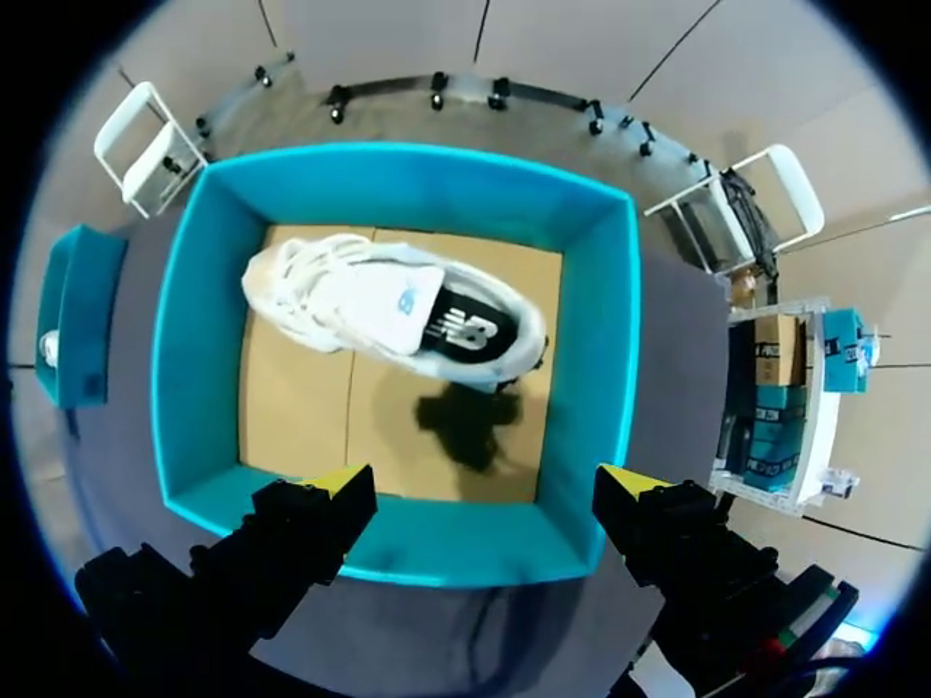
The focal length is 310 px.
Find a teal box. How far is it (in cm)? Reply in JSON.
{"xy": [380, 185], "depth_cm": 21.5}
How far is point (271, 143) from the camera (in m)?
0.963
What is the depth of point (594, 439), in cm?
22.3
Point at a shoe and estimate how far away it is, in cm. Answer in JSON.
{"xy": [402, 304], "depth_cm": 19.7}
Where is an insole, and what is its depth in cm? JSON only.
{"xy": [467, 330], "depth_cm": 26.8}
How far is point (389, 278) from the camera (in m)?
0.202
